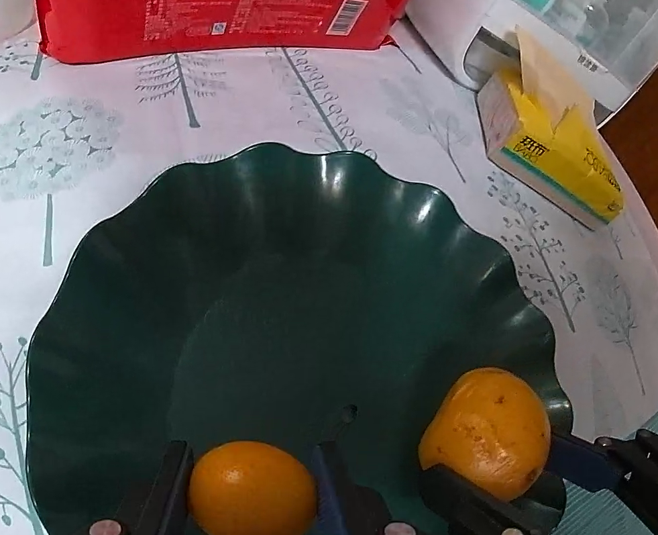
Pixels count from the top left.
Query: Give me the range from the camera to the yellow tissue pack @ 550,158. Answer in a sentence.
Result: It's about 28.4 cm away.
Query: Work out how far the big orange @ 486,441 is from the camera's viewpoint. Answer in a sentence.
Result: It's roughly 13.2 cm from the lens.
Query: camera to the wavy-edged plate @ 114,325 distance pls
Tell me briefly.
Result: Looks like 13.3 cm.
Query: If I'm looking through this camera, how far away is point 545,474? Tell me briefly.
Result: Around 16.3 cm.
